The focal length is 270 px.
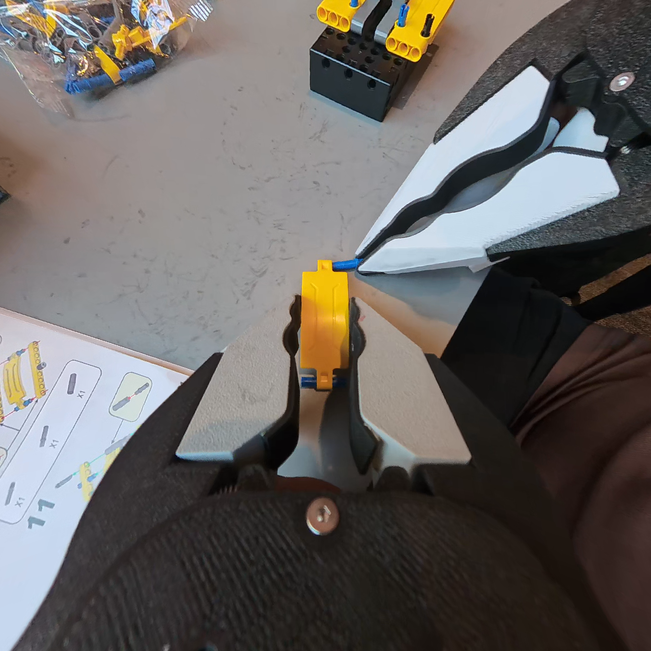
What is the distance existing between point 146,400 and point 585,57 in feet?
0.758

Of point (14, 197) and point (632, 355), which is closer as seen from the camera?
point (14, 197)

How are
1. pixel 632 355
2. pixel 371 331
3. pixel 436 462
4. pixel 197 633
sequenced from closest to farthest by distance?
pixel 197 633, pixel 436 462, pixel 371 331, pixel 632 355

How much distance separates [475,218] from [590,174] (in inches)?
1.40

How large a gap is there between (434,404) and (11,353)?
19.8cm

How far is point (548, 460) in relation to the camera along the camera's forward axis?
19.3 centimetres

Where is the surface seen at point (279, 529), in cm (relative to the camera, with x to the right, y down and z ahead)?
(-0.8, 3.6, 4.8)

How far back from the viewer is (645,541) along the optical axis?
134 millimetres

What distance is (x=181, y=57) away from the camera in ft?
0.636

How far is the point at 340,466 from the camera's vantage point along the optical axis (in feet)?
0.444

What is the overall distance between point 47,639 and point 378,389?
0.245ft

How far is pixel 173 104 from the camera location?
18.4 centimetres

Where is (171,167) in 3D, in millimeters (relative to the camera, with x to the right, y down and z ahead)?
(-97, -99, 171)

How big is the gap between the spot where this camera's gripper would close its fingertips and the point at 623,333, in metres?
0.290

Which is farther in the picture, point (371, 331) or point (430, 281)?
point (430, 281)

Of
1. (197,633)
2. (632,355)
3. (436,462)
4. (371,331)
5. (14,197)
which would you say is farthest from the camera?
(632,355)

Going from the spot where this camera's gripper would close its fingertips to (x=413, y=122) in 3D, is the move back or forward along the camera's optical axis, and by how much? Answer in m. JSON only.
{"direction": "forward", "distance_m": 0.039}

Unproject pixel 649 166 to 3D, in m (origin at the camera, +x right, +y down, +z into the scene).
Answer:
(0.102, -0.050, 0.086)

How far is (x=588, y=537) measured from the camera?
0.152 m

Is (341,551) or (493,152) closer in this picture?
(341,551)

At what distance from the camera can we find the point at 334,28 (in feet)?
0.573

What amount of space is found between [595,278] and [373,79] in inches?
31.70

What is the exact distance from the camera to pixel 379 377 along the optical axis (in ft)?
0.279

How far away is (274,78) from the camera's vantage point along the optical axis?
194mm

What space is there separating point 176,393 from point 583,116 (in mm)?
184

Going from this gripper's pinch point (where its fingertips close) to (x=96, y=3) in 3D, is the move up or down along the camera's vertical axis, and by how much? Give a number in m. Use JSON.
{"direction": "up", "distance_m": 0.189}

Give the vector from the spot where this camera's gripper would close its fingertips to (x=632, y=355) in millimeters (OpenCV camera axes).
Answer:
(265, 41, 83)
